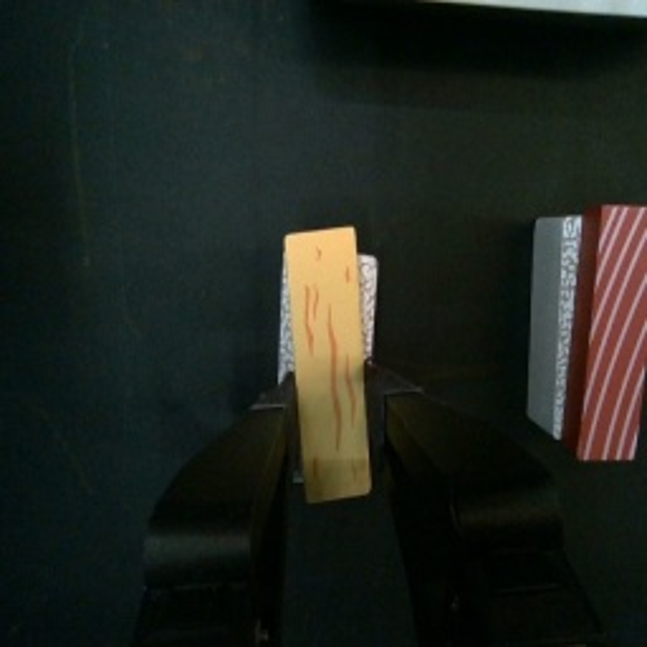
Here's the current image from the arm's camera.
Let me know the depth of the spot at pixel column 64, row 216. (in centimetres)
15.4 centimeters
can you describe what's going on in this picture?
a black gripper is around a yellow-orange block with reddish streaks, with a white patterned piece just beneath it. off to the right there's a red block with pale diagonal stripes next to a grey and white patterned piece. everything sits over a dark surface, and the edge of something pale shows at the top.
Depth of the spot at pixel column 203, row 97 from the viewer? (in centimetres)
15.1 centimeters
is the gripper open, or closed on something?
closed on a block
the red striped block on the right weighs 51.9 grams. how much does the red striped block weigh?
the red striped block weighs 51.9 grams.
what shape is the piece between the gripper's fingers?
it's a long, thin rectangular block.
What's the camera's distance to the tabletop located at column 127, row 253? (in centimetres)
15.7 centimeters
